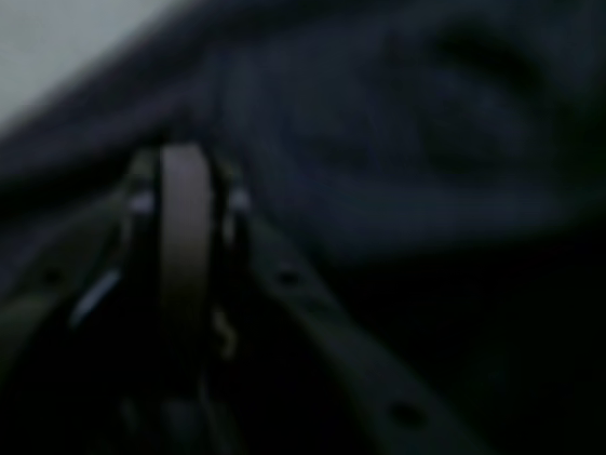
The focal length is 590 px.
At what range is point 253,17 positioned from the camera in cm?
19.2

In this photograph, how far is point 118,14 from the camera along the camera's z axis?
7.71 inches

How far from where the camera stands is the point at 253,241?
0.324ft

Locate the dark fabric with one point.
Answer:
(439, 110)

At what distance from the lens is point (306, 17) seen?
195mm

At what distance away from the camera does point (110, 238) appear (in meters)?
0.094

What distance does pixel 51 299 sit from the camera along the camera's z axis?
3.06 inches
